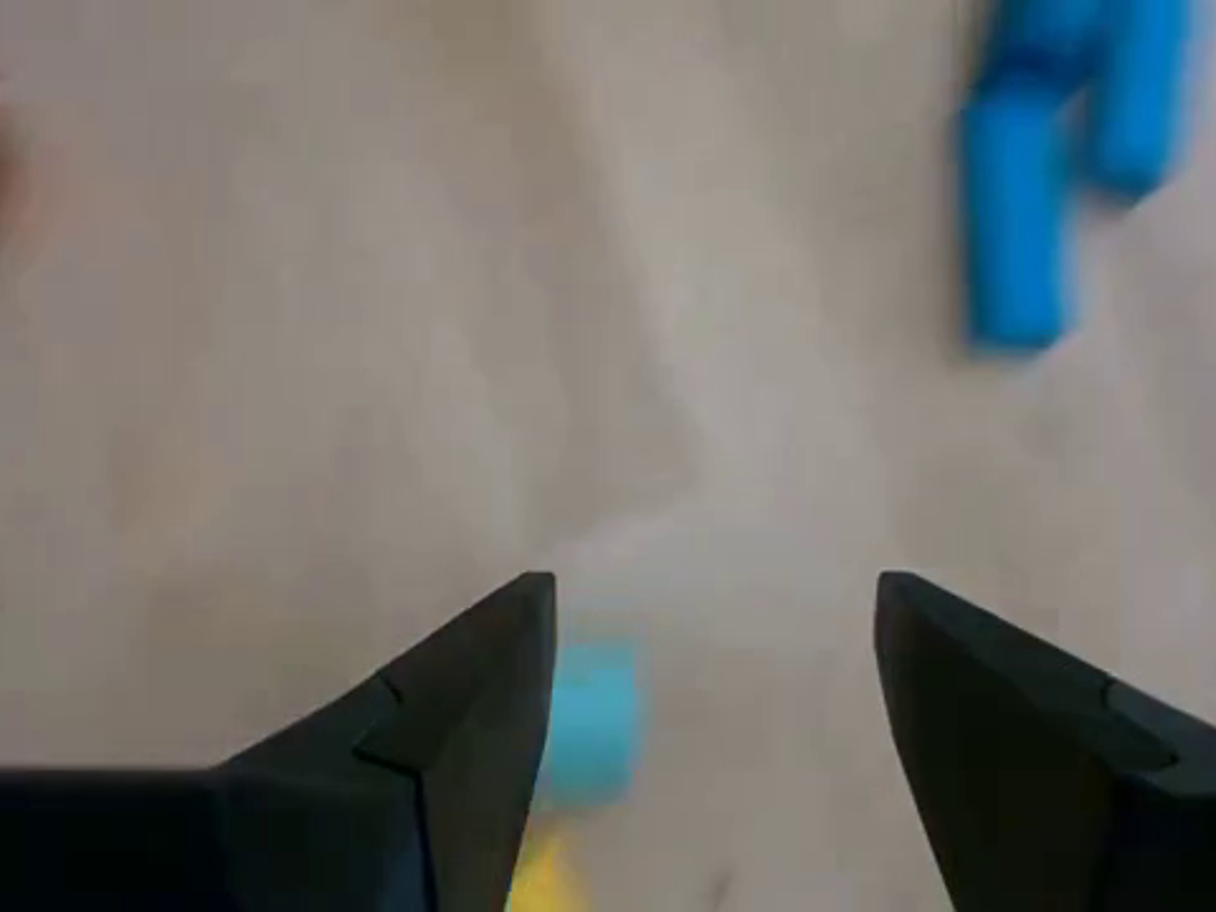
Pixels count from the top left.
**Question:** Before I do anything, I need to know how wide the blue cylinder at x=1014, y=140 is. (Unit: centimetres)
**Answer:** About 2.9 centimetres across.

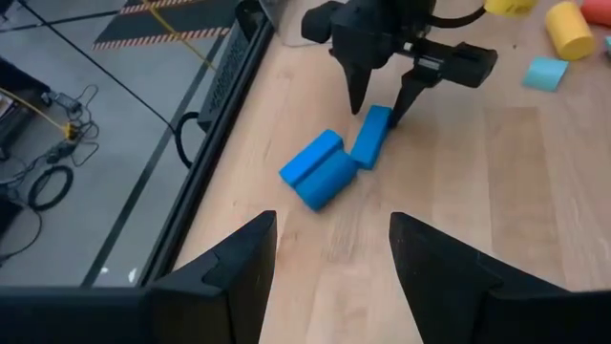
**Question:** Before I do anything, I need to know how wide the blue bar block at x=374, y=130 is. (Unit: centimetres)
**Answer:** About 2.6 centimetres across.

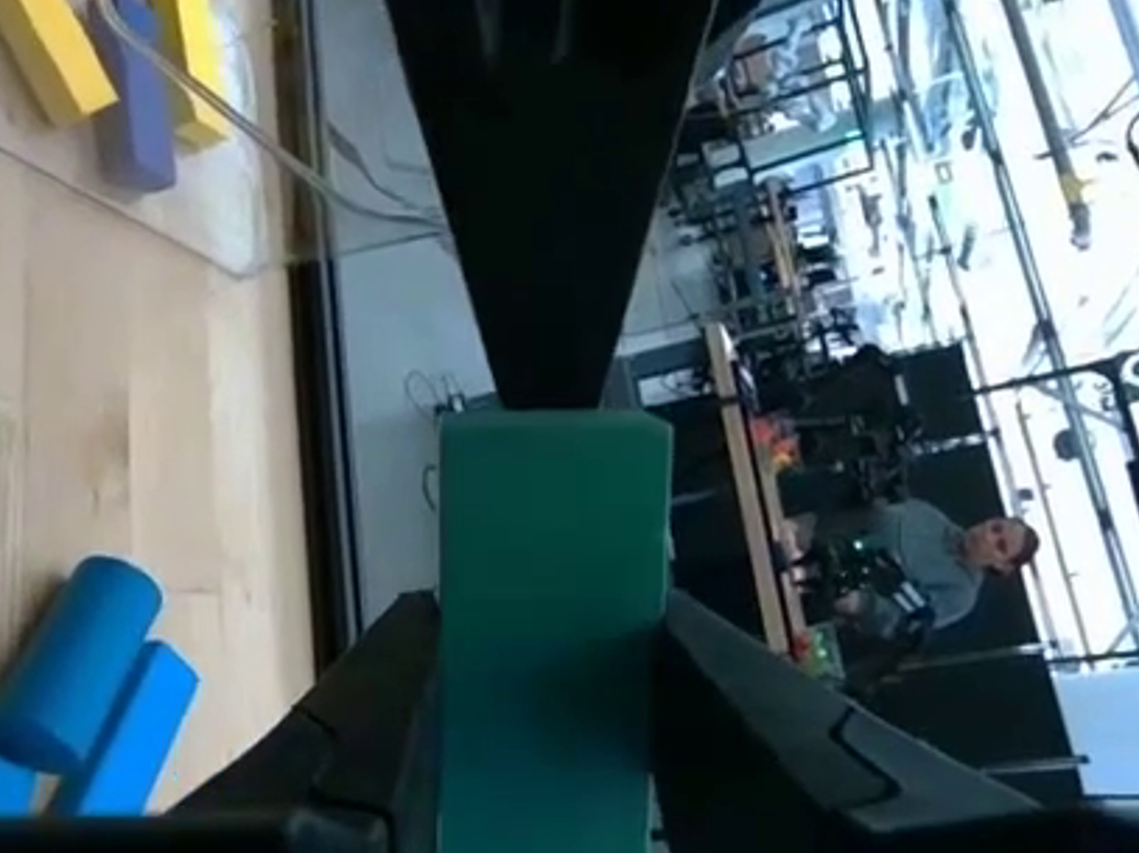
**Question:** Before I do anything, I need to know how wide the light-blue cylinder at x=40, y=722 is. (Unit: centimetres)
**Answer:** About 2.8 centimetres across.

